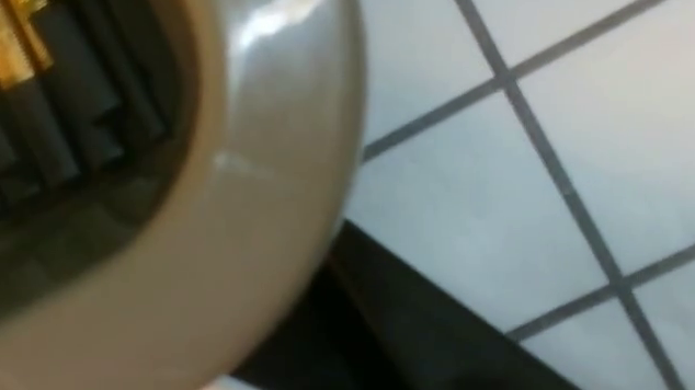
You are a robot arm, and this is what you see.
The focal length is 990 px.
the surface at <423, 111> to the surface at <578, 314> straight line (mm): 44
the surface at <162, 54> camera depth (mm): 156
the surface at <578, 314> observed depth (mm): 174
